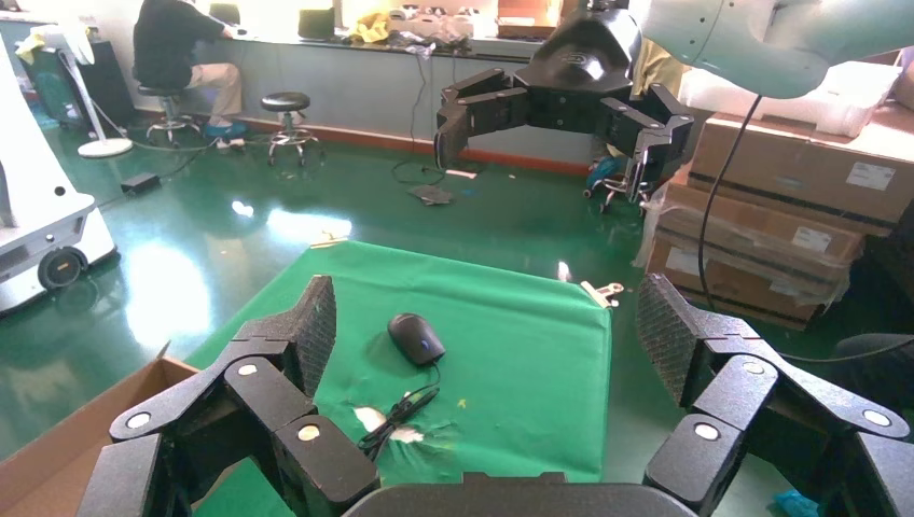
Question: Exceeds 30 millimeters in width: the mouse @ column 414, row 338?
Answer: yep

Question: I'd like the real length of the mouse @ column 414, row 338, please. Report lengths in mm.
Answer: 93

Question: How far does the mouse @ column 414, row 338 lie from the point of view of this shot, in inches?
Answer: 26.6

